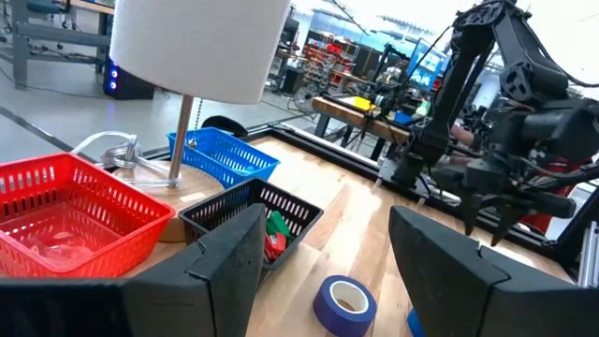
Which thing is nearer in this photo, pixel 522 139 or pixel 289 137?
pixel 522 139

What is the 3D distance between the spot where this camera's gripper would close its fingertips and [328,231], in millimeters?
385

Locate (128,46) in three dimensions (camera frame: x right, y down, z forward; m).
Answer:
(-0.152, -0.110, 0.263)

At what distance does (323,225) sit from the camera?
19.66 inches

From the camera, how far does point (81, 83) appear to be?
11.043 ft

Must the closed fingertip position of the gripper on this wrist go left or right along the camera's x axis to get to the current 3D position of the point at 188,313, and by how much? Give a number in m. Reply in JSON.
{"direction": "left", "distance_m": 0.029}

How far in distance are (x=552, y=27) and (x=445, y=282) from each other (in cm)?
494.9

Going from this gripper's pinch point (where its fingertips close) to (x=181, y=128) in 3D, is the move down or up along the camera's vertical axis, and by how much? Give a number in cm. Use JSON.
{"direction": "up", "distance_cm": 6.9}

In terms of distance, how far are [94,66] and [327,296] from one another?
15.881ft

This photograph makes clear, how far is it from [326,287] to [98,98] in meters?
3.635

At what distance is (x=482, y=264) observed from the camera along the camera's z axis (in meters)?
0.065

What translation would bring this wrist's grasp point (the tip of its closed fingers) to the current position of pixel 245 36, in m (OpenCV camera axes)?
(-0.062, -0.143, 0.168)

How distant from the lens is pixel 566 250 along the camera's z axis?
2.271 ft

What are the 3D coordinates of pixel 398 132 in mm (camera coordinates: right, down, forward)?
(537, -217, 1687)

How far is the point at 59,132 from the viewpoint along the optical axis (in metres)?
2.242

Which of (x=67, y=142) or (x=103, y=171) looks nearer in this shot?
(x=103, y=171)

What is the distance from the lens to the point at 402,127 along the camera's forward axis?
1.776 m

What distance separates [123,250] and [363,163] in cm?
67.3

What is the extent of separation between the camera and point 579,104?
366 mm

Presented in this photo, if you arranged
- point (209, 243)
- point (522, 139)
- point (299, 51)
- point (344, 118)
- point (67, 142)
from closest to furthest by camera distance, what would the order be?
point (209, 243)
point (522, 139)
point (344, 118)
point (67, 142)
point (299, 51)

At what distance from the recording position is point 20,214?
0.976 ft

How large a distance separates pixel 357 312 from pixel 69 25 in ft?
13.788

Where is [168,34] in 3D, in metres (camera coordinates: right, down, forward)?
(-0.113, -0.116, 0.255)

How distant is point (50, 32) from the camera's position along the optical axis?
9.340ft

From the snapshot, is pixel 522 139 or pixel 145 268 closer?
pixel 145 268

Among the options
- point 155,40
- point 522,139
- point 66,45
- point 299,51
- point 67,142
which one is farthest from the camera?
point 299,51

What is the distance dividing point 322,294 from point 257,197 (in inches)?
6.84
